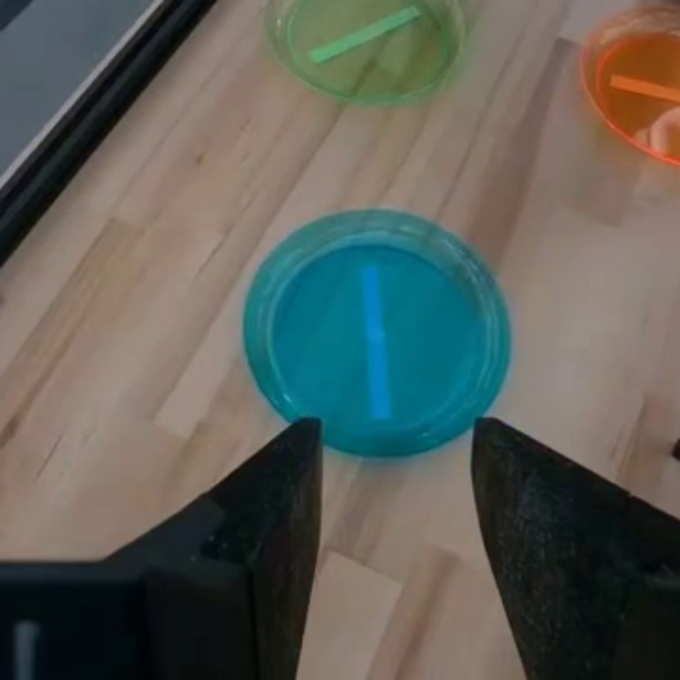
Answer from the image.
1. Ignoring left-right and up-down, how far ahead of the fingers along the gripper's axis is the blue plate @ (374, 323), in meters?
0.259 meters from the fingertips.
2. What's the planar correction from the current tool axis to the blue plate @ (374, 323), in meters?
In gripper coordinates, pointing the fingers straight at the blue plate @ (374, 323) calls for a shift of 0.003 meters to the right and 0.059 meters down.
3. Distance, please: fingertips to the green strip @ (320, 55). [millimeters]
The gap is 418 millimeters.
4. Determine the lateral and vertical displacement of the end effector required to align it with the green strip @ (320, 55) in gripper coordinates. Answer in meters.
The gripper should go 0.035 meters to the left and 0.104 meters up.
